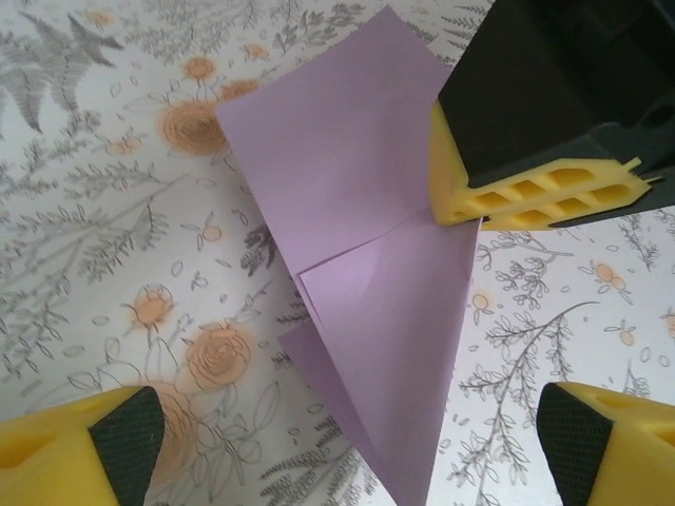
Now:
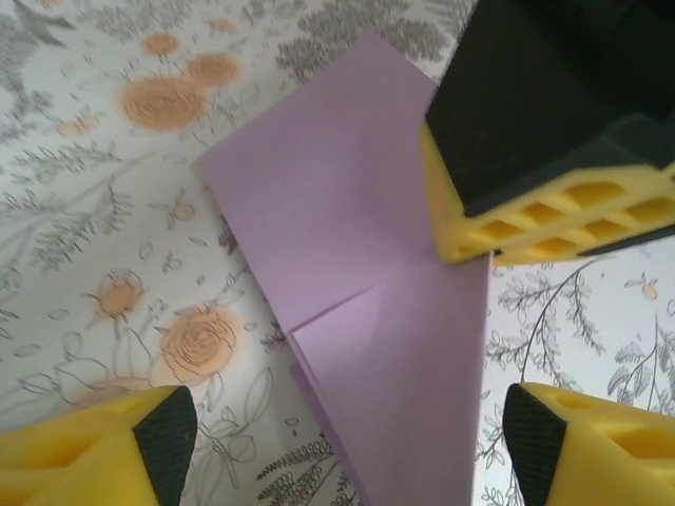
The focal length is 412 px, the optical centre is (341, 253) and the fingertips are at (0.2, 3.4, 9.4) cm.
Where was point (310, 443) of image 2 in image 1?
[307, 452]
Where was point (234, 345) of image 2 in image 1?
[249, 359]
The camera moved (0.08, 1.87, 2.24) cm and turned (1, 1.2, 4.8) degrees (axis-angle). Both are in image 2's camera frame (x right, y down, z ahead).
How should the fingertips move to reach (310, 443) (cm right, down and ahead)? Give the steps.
Same point in image 1: (307, 452)
Lens distortion: small
Without the rotation = (307, 452) rotated by (-1, -1.2, -4.8) degrees = (315, 464)
Disparity in y = 464 - 443 = 21 px
Pixels from centre = 464 - 253 = 211 px
Depth = (focal length × move down - pixels from centre × move ahead) / disparity = (412 × 1.87 - 211 × 2.24) / 21 = (770.44 - 472.64) / 21 = 297.8 / 21 = 14.2 cm
Right of the camera = (x - centre x) × depth / focal length = (310 - 341) × 14.2 / 412 = -1.1 cm
Down from the camera = (y - centre y) × depth / focal length = (443 - 253) × 14.2 / 412 = 6.5 cm
From the fingertips = (right, down, depth) - fingertips = (-1.1, 6.5, 14.2) - (0.2, 3.4, 9.4) = (-1.3, 3.1, 4.8) cm
Between the fingers? no
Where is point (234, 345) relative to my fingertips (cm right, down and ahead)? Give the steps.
Same point in image 1: (249, 359)
Lens distortion: small
Without the rotation = (249, 359) rotated by (-1, -1.2, -4.8) degrees = (249, 375)
Disparity in y = 375 - 345 = 30 px
Pixels from centre = 375 - 253 = 122 px
Depth = (focal length × move down - pixels from centre × move ahead) / disparity = (412 × 1.87 - 122 × 2.24) / 30 = (770.44 - 273.28) / 30 = 497.16 / 30 = 16.6 cm
Right of the camera = (x - centre x) × depth / focal length = (234 - 341) × 16.6 / 412 = -4.3 cm
Down from the camera = (y - centre y) × depth / focal length = (345 - 253) × 16.6 / 412 = 3.7 cm
From the fingertips = (right, down, depth) - fingertips = (-4.3, 3.7, 16.6) - (0.2, 3.4, 9.4) = (-4.5, 0.3, 7.2) cm
Between the fingers? no
